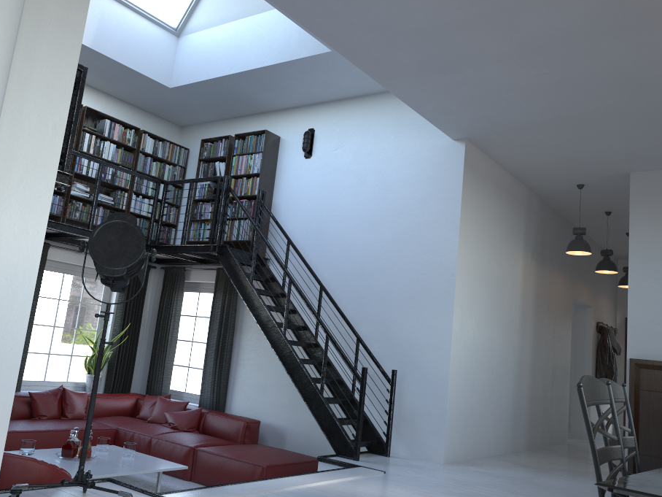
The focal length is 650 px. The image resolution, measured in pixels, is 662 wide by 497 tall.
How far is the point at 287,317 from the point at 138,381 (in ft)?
11.2

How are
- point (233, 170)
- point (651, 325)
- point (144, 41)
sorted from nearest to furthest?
point (651, 325) → point (144, 41) → point (233, 170)

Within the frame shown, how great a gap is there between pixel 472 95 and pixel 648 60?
1441 millimetres

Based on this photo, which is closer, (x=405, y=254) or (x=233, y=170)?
(x=405, y=254)

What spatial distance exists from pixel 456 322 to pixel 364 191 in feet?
6.13

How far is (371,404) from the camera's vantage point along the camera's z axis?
6922 millimetres

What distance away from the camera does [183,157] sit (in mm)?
9335

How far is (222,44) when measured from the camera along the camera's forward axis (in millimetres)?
7720

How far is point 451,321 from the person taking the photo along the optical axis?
6578mm

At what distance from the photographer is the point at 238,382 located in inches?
316

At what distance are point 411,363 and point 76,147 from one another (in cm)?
485

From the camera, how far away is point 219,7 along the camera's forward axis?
769 centimetres

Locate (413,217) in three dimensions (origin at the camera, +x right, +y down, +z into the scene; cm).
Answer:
(90, -33, 706)

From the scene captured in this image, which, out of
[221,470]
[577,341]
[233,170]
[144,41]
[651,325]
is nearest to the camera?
[221,470]

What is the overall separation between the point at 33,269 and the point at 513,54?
3.75 meters

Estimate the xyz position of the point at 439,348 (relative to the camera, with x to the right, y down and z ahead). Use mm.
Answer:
(1094, 1008, 6600)

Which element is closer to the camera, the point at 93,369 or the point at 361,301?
the point at 361,301

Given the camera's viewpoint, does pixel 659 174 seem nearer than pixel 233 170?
Yes

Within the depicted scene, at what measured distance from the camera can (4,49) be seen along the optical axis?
2506 millimetres

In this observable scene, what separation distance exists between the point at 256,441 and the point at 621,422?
783 centimetres

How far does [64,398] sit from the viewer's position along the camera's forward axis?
746cm

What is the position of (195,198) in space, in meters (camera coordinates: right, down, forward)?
(-1.85, -0.69, 8.76)

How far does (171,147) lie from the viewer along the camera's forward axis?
915 centimetres
